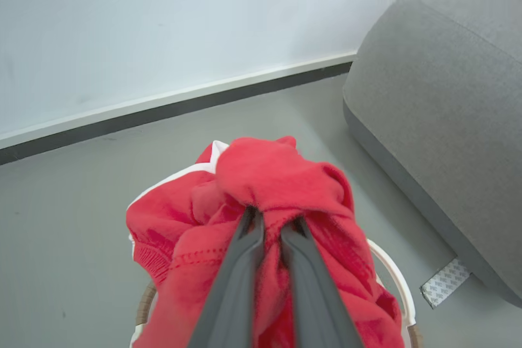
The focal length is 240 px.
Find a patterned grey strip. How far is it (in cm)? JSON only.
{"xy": [445, 289], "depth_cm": 43.5}
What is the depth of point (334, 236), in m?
0.095
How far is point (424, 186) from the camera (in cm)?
41.9
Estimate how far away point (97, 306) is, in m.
0.377
